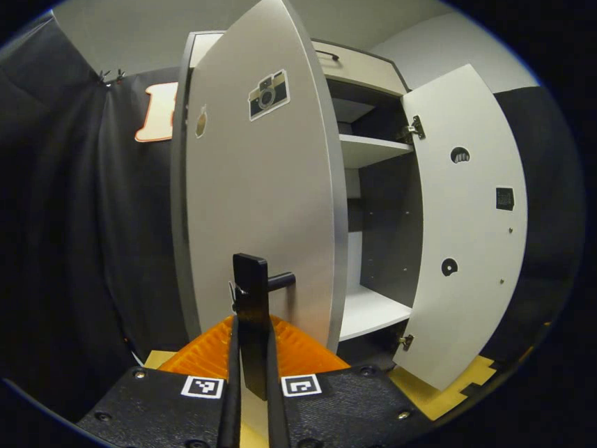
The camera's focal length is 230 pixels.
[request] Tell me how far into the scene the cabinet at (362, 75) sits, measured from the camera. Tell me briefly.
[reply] Close to 37.5 centimetres.
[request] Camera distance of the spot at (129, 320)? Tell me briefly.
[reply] Depth: 60.9 centimetres.
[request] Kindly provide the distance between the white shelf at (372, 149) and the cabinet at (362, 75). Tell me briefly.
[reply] 19.5 centimetres or so.
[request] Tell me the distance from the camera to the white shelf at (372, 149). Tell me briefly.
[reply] Estimated at 45.0 centimetres.
